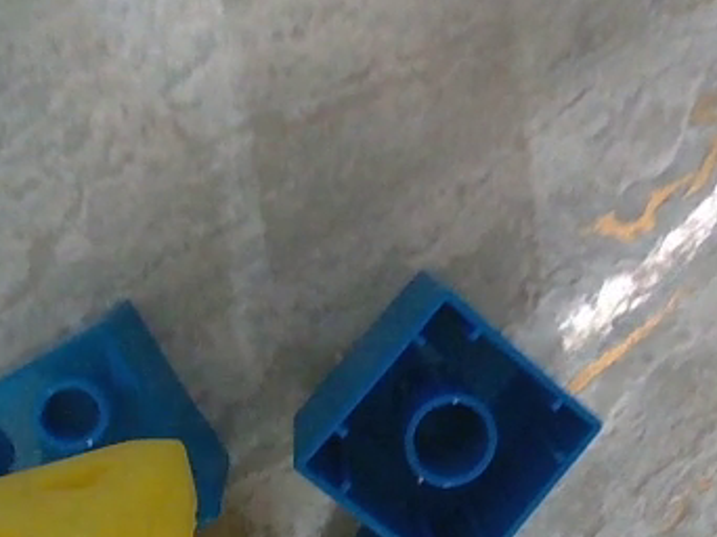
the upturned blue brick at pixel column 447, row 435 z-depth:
0.127 metres
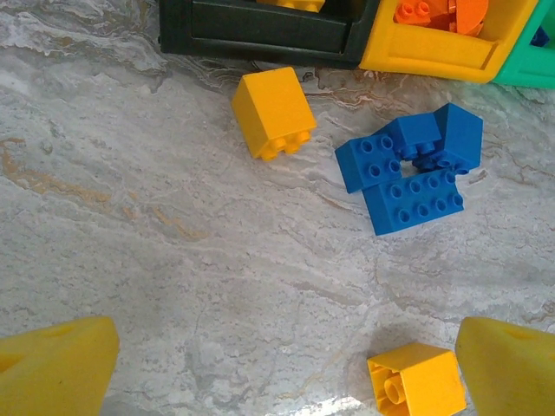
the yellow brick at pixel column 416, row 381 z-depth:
0.181 metres
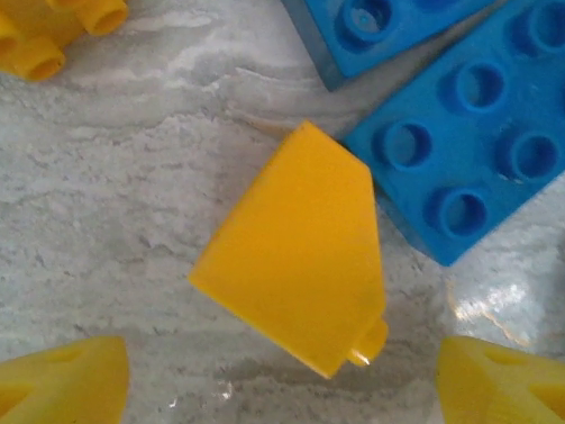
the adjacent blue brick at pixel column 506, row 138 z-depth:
0.079 metres
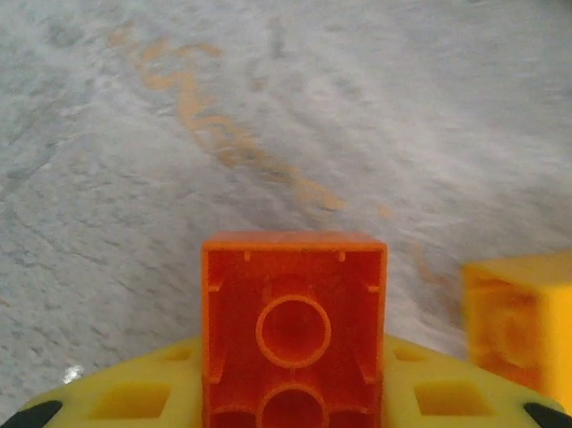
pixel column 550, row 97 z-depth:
0.116 metres
